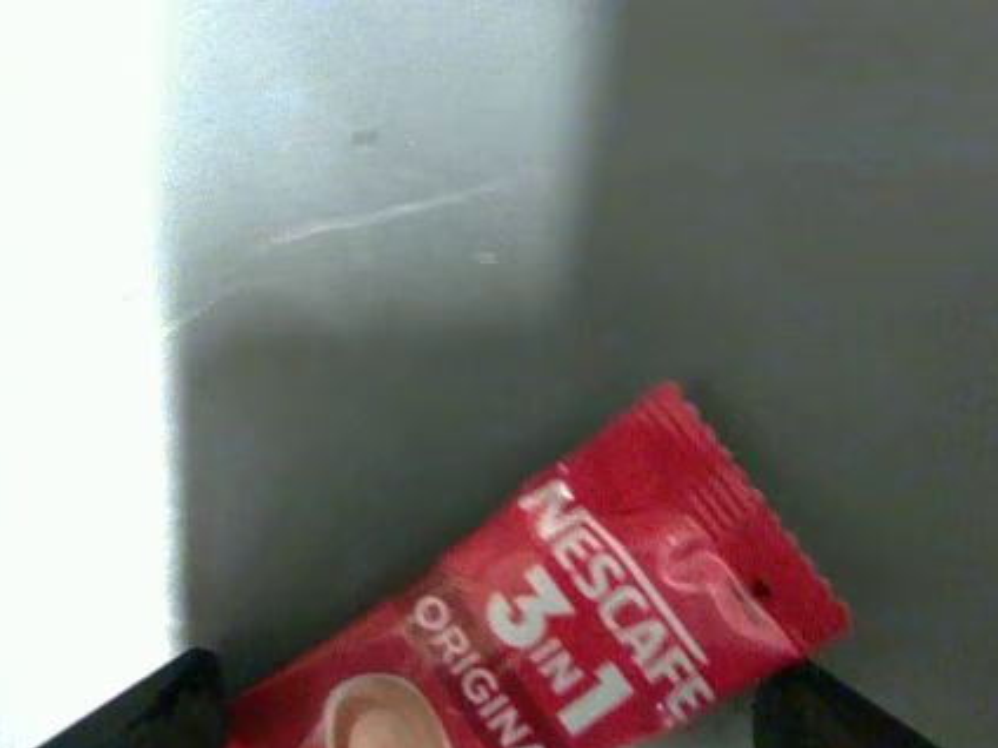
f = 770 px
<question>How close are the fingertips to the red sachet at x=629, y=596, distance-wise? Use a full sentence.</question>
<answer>The separation between the fingertips and the red sachet at x=629, y=596 measures 2.5 centimeters.</answer>
